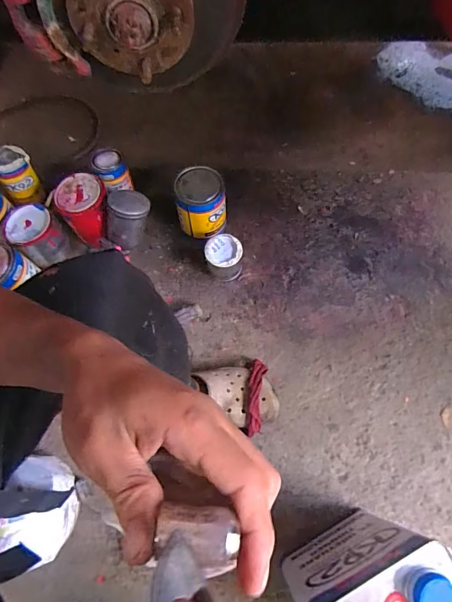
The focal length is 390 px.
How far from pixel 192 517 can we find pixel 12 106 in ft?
5.045

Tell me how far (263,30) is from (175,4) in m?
0.462

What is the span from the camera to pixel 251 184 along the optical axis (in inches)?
38.48

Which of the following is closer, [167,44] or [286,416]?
[167,44]

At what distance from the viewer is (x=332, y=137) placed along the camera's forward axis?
49.02 inches

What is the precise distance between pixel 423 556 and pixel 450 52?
1712 mm

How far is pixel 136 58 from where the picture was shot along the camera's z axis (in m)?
0.460

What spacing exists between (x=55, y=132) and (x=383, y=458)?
1.328 metres

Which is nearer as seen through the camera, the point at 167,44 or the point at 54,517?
the point at 167,44

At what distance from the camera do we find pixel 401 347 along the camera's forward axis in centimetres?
78.8

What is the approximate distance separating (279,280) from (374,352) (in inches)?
9.64

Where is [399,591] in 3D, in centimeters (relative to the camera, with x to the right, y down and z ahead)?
(18.1, 30.0, 42.0)

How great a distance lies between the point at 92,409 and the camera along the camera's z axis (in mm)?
181

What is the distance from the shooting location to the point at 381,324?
0.807 m

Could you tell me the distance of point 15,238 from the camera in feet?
2.586

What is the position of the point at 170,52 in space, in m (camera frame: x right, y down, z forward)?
(-0.066, -0.301, 0.447)

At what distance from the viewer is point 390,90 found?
53.01 inches

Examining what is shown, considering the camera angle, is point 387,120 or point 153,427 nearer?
point 153,427

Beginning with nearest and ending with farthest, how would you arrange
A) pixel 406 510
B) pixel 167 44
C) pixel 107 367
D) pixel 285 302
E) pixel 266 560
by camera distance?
pixel 266 560 < pixel 107 367 < pixel 167 44 < pixel 406 510 < pixel 285 302

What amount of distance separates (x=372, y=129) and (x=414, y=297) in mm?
720

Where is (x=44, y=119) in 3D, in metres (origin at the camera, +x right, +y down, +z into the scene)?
(-0.606, -0.610, 1.264)

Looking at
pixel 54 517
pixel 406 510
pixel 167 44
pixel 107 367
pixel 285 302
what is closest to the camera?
pixel 107 367

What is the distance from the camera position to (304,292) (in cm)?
83.8
